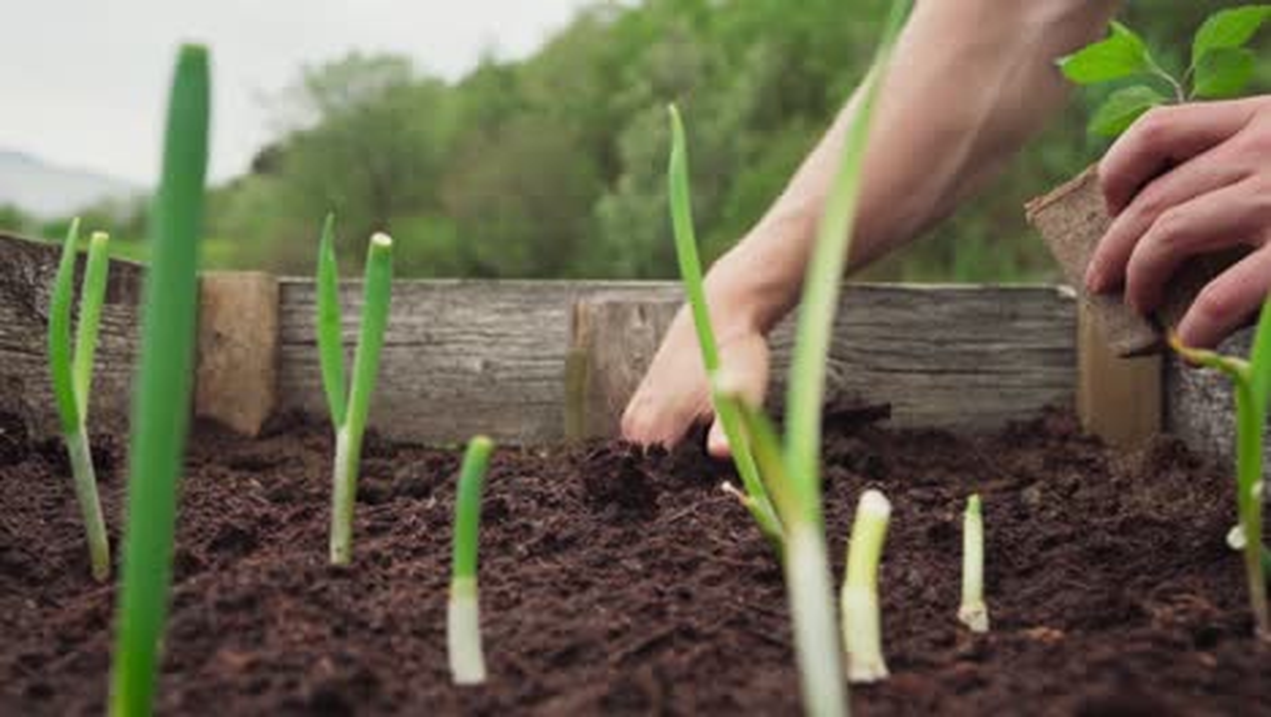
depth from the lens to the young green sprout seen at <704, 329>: 81cm
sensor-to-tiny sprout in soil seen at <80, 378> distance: 80cm
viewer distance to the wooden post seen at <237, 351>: 145cm
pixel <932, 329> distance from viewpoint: 150cm
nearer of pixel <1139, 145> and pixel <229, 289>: pixel <1139, 145>
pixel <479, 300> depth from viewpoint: 150cm
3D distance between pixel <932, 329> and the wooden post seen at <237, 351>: 55cm
